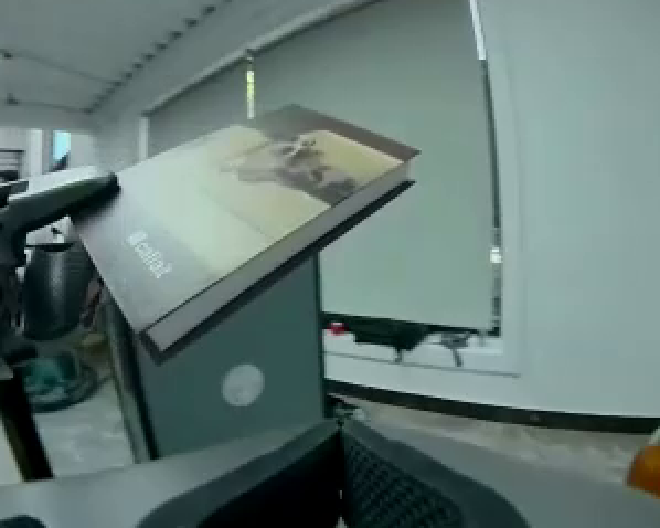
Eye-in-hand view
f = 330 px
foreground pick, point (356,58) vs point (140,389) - point (140,389)
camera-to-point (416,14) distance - 1.8 m
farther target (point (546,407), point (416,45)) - point (416,45)
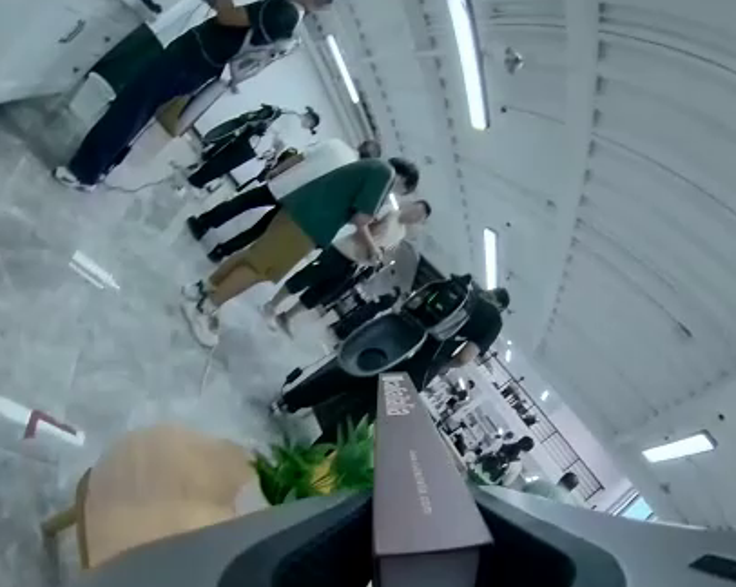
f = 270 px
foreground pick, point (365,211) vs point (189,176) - point (365,211)
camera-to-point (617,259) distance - 1.8 m
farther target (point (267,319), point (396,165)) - point (267,319)
